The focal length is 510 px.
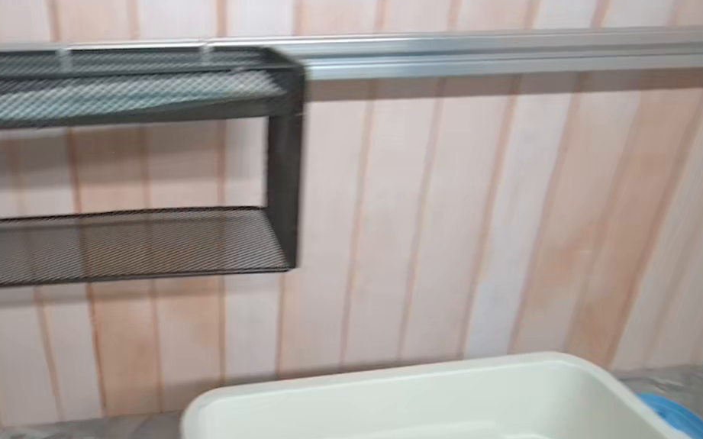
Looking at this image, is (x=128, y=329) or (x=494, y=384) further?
(x=128, y=329)

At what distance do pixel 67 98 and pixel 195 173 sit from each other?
18.8cm

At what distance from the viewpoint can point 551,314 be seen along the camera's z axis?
2.264ft

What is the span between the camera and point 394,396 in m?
0.416

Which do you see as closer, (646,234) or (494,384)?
(494,384)

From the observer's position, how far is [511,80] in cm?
56.0

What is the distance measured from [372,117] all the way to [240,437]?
303 millimetres

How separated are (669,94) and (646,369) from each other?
33.2cm

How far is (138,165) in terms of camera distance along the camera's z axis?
1.486 feet

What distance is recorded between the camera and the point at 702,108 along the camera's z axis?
2.118 ft

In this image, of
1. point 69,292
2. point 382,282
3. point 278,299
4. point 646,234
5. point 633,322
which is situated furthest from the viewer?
point 633,322

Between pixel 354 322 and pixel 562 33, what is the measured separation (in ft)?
1.047

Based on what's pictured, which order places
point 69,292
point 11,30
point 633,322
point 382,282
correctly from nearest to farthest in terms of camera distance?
1. point 11,30
2. point 69,292
3. point 382,282
4. point 633,322

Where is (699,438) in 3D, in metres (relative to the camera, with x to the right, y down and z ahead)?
(0.357, 0.223, 0.656)

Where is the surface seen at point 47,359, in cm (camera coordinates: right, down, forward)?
(-32.3, 14.2, 48.2)

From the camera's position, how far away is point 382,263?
58.6 centimetres

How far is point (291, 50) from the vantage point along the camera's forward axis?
1.398 ft

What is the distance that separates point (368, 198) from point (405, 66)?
0.134 metres

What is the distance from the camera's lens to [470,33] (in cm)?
50.3

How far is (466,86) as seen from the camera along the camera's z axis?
54.6cm

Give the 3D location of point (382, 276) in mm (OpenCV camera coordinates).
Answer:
(28, 61, 592)

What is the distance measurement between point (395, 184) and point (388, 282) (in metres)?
0.107

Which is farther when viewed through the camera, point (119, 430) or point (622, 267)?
point (622, 267)
